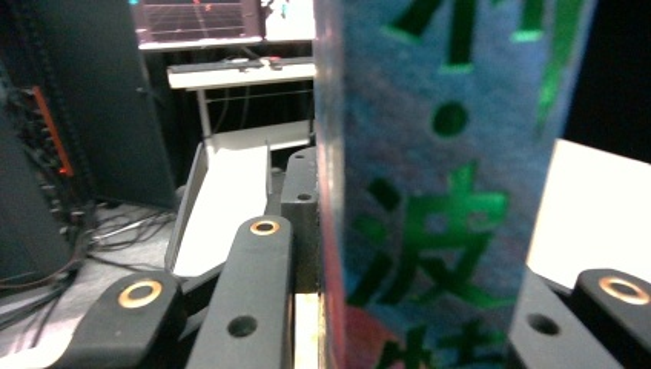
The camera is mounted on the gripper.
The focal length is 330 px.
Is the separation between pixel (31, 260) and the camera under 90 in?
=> Yes.
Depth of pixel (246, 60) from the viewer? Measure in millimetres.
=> Somewhere near 1721 mm.
